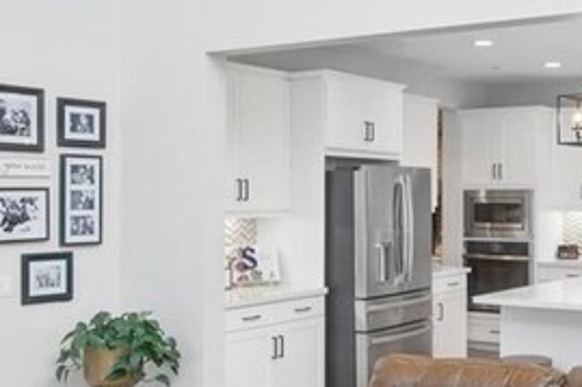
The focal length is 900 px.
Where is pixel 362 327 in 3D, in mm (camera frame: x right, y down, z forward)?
(503, 937, 6268)

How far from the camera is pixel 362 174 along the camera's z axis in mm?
6274

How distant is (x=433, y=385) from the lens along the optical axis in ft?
11.5

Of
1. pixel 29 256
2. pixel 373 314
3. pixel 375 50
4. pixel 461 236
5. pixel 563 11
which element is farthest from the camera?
pixel 461 236

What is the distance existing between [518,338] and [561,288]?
0.54 meters

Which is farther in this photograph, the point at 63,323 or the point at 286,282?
the point at 286,282

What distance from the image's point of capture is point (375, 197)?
6333mm

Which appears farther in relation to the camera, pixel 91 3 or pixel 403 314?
pixel 403 314

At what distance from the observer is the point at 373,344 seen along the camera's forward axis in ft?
20.8

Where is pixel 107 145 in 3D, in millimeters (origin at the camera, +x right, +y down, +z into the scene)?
(-1070, -280, 5473)

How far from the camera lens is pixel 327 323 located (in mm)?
6394

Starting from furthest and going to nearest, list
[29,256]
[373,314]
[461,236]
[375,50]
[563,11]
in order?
[461,236]
[375,50]
[373,314]
[29,256]
[563,11]

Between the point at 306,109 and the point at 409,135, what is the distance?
1719 mm

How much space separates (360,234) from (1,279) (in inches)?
93.8

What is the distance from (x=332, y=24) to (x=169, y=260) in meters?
1.68

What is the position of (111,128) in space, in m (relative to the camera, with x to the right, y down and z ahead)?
(-1.05, -0.38, 5.50)

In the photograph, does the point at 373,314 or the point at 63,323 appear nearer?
the point at 63,323

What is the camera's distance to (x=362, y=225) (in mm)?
6241

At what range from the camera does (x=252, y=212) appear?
6102mm

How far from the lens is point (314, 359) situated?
6.18 meters

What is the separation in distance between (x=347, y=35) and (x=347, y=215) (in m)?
1.96

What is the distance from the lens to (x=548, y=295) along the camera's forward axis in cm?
546

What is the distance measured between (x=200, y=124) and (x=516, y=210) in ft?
14.6
